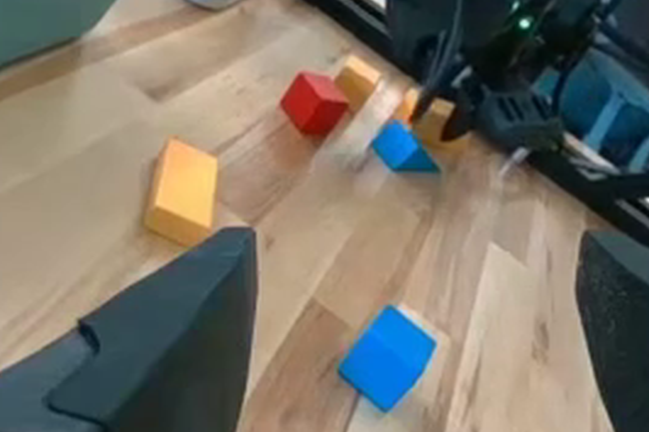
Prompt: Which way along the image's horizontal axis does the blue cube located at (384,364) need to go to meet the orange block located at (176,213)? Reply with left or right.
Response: left

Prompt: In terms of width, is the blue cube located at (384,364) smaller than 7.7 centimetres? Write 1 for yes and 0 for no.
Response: 1

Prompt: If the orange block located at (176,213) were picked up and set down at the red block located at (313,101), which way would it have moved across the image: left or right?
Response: right

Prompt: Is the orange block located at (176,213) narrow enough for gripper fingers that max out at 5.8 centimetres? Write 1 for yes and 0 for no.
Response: 1

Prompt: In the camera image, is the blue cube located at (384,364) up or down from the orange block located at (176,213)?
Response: down

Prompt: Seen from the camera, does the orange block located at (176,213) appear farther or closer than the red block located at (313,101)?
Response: closer

